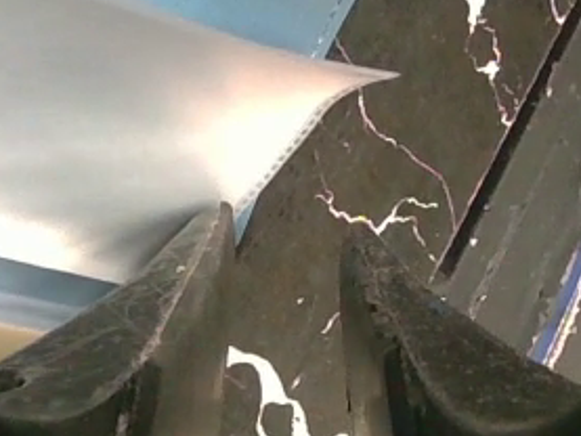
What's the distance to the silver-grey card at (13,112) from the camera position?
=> Somewhere near 11.1 cm.
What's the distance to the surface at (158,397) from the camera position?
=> Somewhere near 7.5 cm.
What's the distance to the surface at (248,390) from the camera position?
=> Somewhere near 17.4 cm.
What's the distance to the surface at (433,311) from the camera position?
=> Somewhere near 10.1 cm.
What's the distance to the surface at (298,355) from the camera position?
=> Somewhere near 18.3 cm.
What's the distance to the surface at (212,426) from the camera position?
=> Somewhere near 12.2 cm.
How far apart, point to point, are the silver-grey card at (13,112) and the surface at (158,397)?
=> My estimate is 5.4 cm.
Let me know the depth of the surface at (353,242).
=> The surface at (353,242) sits about 13.1 cm away.
